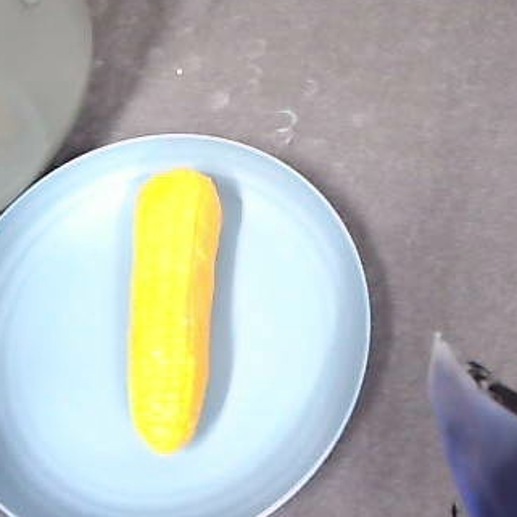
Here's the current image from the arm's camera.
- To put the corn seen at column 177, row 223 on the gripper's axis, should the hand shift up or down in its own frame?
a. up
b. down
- b
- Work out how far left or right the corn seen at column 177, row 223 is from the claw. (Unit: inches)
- Left: 0.1 in
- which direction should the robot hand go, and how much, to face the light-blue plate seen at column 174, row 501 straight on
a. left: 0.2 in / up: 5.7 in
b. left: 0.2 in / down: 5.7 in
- b
